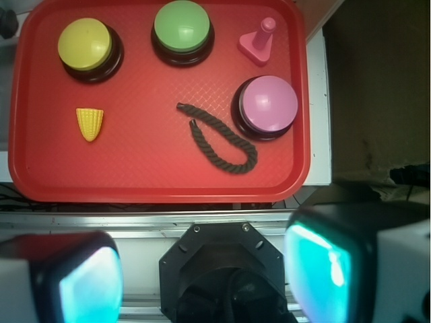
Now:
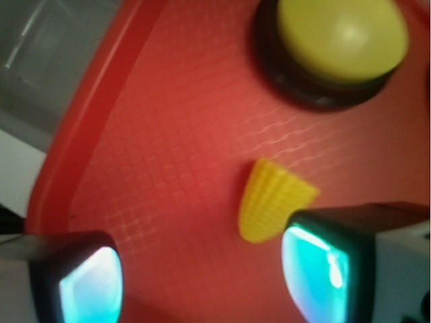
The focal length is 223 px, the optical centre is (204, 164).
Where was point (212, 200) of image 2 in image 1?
[72, 130]
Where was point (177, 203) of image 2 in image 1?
[59, 138]
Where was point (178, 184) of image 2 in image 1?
[57, 130]
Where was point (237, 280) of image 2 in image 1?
[95, 157]
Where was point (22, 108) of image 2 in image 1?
out of view
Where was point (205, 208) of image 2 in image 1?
[71, 135]
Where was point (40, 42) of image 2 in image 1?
out of view
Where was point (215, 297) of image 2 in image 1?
[89, 168]
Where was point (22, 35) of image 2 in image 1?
out of view
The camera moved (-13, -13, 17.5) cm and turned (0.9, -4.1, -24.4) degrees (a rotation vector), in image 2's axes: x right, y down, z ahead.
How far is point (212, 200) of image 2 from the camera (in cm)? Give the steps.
In image 1: (72, 130)
Lens distortion: small
Corrected for the turn = (72, 130) rotated by (-0.9, 4.1, 24.4) degrees = (116, 88)
Shift in y = 88 - 200 = -112 px
Pixels from centre = 88 - 164 = -76 px
Depth = (focal length · move down - pixels from centre · move ahead) / shift = (223 · (-13) - (-76) · 17.5) / (-112) = (-2899 - (-1330)) / (-112) = -1569 / (-112) = 14.0 cm
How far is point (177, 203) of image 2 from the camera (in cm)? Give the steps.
In image 1: (59, 138)
Lens distortion: too large to triangulate
Depth ≈ 13.5 cm
